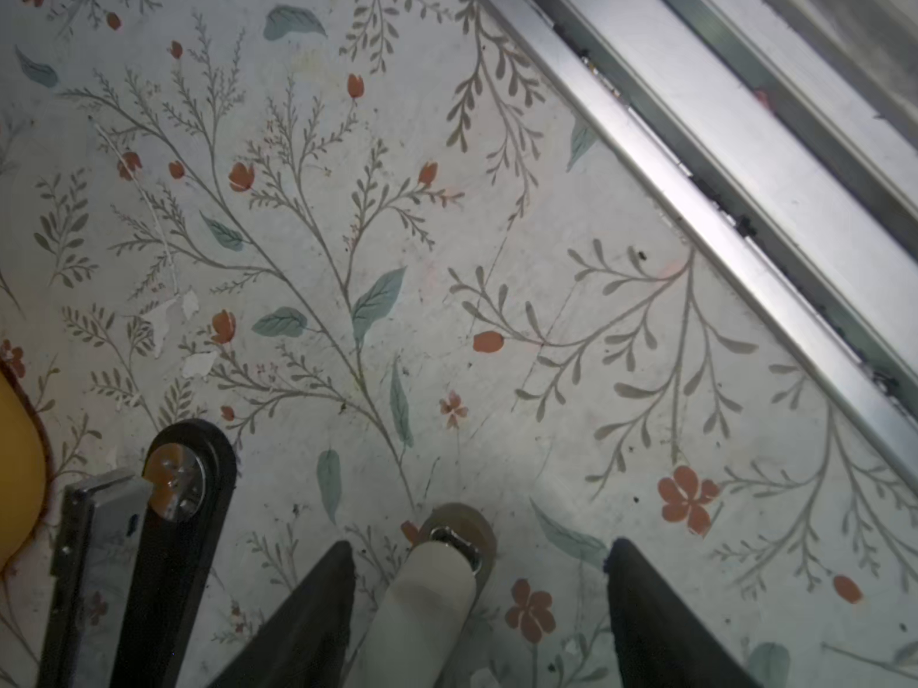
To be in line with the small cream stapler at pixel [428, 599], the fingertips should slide 13 mm left.
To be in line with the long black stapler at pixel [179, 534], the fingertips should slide 117 mm left.
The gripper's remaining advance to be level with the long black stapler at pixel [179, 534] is 46 mm.
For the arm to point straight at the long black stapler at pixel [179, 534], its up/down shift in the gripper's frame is 46 mm down.
